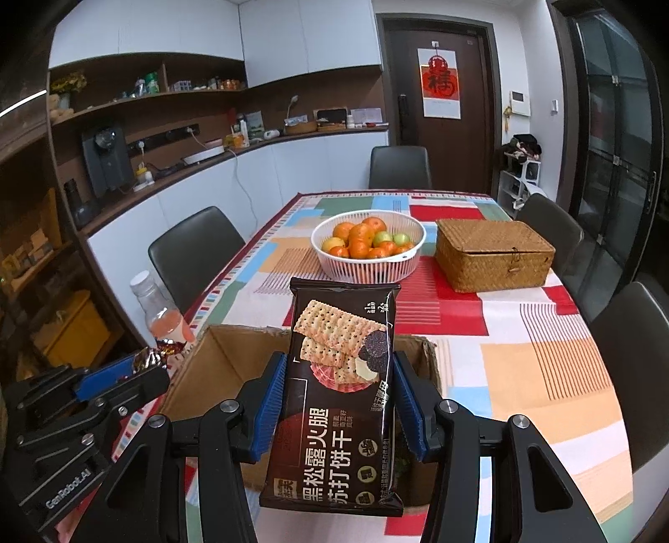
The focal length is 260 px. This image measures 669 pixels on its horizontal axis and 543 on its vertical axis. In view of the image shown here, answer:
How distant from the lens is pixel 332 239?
59.2 centimetres

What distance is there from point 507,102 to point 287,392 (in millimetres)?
2417

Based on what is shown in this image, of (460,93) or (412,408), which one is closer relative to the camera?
(412,408)

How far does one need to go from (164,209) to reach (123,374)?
1072 mm

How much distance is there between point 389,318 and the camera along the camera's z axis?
0.376 feet

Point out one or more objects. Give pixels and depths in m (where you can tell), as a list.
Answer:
- dark cracker packet (339, 397): 0.095 m
- box (226, 355): 0.280 m
- candy (146, 359)

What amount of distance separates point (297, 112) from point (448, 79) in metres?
1.336

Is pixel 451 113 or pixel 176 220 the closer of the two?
pixel 176 220

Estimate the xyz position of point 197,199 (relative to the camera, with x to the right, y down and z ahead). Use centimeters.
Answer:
(-69.9, -44.0, 109.3)

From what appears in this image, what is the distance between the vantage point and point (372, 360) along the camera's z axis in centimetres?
10.3

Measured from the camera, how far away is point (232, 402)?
0.238 feet

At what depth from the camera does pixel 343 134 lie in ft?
5.272

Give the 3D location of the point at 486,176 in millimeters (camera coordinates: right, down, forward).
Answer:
(1356, -1024, 1931)

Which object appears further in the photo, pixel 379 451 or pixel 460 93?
pixel 460 93

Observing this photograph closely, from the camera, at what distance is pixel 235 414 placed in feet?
0.221

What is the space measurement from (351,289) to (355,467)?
8.1 cm

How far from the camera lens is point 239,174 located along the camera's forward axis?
140.3 cm

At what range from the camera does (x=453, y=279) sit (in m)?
0.476
